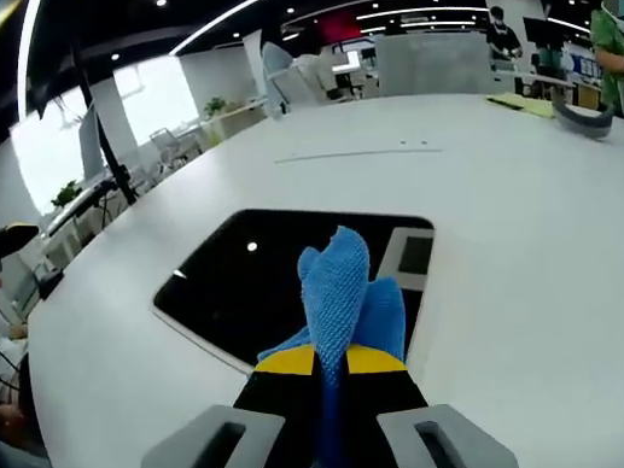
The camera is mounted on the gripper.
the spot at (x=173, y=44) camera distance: 3.51 m
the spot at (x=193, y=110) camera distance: 4.40 m
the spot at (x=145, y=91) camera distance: 3.48 m
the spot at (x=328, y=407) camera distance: 0.08 m
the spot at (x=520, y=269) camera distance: 0.13 m
